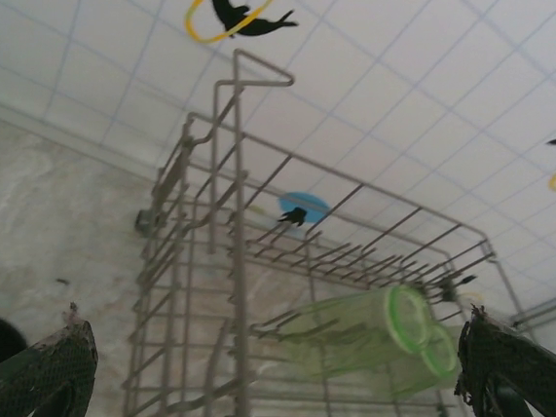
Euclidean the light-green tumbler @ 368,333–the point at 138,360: 222 mm
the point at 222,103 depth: 468 mm
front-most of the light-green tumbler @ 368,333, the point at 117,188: The light-green tumbler @ 368,333
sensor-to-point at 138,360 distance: 368 mm
